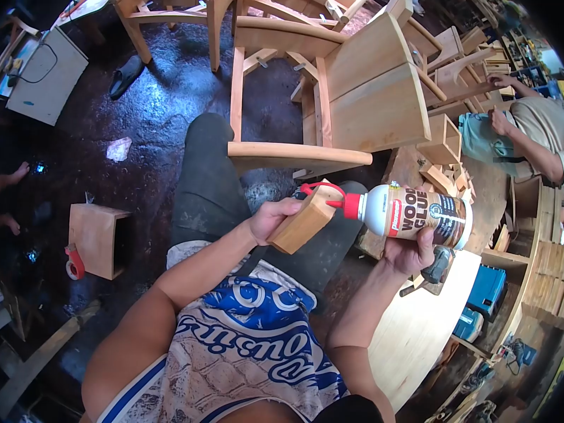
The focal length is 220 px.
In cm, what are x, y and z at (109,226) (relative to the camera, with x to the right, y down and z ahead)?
(-74.7, 5.5, 72.3)

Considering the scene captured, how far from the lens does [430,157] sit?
669 mm

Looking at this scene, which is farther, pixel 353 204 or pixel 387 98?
pixel 387 98

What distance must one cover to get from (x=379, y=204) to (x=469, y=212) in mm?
129

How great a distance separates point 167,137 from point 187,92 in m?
0.281

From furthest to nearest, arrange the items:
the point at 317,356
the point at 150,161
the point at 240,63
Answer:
the point at 150,161
the point at 240,63
the point at 317,356

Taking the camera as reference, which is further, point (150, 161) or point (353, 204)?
point (150, 161)

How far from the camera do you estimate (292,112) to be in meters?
1.104

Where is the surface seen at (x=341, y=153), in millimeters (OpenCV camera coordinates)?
(150, -144, 512)

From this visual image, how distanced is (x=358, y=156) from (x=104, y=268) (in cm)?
109.9

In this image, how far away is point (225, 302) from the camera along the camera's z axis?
0.358 meters

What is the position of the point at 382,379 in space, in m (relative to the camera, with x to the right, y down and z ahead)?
(0.813, 1.289, 1.167)

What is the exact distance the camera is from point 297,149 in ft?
1.625

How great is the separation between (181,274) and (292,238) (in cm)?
20.3

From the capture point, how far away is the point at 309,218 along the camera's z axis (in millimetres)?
311

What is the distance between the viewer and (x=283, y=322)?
0.350m

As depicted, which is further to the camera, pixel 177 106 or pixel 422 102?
pixel 177 106

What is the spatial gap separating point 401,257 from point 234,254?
0.923ft

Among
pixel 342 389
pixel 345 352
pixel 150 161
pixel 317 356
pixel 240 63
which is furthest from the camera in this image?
pixel 150 161

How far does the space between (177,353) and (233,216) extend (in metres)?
0.345

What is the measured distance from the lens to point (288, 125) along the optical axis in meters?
1.081

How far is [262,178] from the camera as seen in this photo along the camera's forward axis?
1.068 meters

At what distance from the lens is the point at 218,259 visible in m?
0.368
